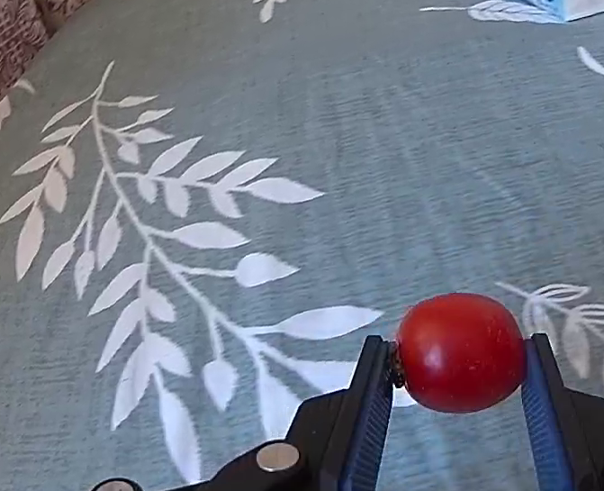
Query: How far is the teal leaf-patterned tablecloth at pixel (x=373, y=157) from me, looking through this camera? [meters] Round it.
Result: 0.28
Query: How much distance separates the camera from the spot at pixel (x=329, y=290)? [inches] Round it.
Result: 9
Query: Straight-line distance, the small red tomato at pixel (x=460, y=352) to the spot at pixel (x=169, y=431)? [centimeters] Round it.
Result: 14
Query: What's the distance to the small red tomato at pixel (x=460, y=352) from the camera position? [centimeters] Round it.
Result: 11
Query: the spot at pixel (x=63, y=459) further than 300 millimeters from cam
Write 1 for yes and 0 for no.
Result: 0
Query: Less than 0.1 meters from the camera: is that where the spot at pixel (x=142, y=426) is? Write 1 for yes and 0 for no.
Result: 0
